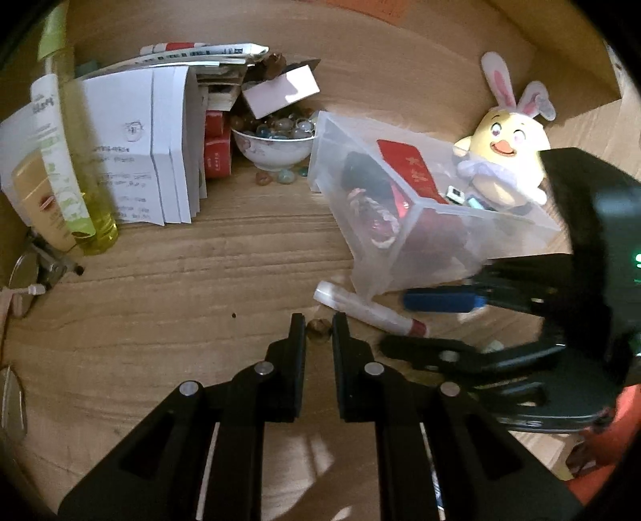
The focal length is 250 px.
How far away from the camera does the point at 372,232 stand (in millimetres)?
146

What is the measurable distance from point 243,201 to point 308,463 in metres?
0.217

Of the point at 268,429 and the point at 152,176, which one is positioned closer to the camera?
the point at 268,429

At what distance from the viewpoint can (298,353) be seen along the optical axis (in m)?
0.089

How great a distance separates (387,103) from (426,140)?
0.110 meters

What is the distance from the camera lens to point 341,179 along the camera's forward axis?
181mm

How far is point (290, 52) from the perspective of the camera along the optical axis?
8.63 inches

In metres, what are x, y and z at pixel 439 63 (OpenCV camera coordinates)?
(0.183, -0.299, 0.255)

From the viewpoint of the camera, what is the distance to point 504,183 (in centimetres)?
28.0

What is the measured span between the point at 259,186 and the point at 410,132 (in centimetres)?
17.6

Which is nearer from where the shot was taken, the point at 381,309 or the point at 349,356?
the point at 349,356

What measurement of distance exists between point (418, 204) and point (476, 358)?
3.13 inches

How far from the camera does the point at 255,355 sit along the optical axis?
13.6 cm

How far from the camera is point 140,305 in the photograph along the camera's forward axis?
5.37 inches

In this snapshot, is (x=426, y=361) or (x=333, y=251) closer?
(x=426, y=361)

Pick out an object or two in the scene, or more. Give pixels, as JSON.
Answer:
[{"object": "small bead", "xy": [318, 330]}]

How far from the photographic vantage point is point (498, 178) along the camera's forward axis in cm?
28.3

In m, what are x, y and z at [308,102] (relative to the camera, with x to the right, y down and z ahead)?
(-0.016, -0.207, 0.280)
